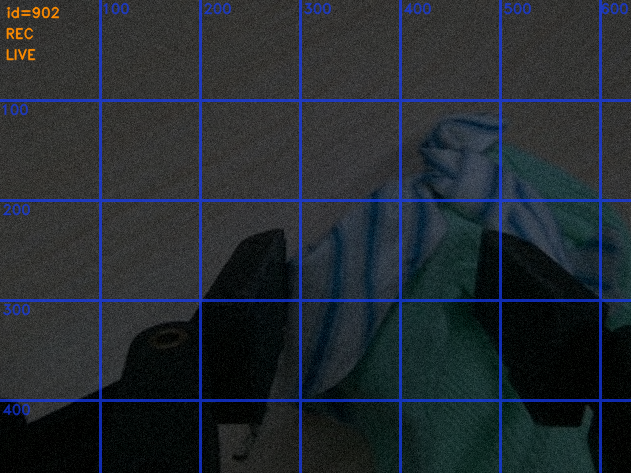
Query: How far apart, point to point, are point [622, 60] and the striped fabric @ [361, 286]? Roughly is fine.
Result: 10 inches.
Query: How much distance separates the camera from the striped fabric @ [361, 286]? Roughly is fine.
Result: 4 inches.
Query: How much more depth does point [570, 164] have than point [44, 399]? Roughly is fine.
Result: 2 inches.
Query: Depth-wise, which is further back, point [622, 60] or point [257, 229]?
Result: Point [622, 60].
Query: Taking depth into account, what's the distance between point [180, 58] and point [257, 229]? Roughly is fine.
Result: 4 inches.
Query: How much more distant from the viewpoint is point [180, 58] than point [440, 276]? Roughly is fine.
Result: 4 inches.
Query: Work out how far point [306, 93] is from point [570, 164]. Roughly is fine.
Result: 5 inches.
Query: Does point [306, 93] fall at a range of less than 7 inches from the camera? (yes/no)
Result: No.
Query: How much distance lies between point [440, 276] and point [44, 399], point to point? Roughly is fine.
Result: 5 inches.
